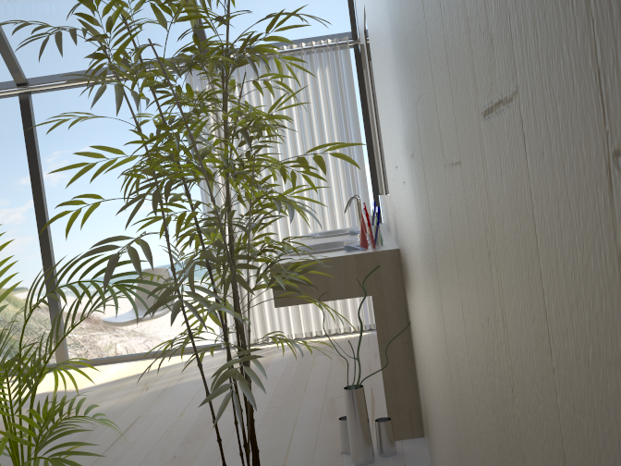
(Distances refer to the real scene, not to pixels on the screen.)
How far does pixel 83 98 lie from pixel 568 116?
16323mm

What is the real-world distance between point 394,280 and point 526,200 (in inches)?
108

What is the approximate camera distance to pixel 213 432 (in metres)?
3.84

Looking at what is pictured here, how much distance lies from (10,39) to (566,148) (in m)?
16.5

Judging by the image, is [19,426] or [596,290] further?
[19,426]

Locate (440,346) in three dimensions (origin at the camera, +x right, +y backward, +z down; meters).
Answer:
(0.26, -1.65, 0.23)

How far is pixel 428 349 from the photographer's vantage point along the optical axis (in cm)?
212

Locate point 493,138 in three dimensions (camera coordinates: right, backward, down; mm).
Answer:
(151, -672, -78)

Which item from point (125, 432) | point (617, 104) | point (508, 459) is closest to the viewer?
point (617, 104)

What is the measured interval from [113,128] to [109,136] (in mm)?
162

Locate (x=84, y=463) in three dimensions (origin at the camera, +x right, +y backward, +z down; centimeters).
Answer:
(-99, -362, 101)

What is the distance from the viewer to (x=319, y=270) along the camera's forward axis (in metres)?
3.32

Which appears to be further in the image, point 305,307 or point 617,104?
point 305,307

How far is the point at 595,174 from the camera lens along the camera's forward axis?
394 millimetres

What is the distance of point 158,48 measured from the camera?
16105mm

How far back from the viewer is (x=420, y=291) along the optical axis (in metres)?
2.10

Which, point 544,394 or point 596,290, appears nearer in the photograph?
point 596,290

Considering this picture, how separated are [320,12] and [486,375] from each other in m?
15.6

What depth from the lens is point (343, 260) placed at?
10.9 ft

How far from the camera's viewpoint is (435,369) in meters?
1.91

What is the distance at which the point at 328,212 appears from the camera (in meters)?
5.83

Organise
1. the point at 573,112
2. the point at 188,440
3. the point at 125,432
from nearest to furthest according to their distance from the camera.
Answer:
the point at 573,112 → the point at 188,440 → the point at 125,432

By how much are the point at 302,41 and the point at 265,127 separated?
3.76 m
